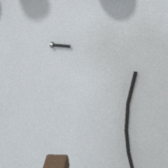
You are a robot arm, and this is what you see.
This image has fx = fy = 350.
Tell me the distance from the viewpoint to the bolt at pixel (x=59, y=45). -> It's about 43.9 centimeters away.
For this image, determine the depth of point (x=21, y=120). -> That's 48.1 centimeters.
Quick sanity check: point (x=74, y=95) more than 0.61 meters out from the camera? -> no
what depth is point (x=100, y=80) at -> 44.4 centimeters from the camera.
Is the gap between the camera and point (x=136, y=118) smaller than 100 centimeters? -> yes
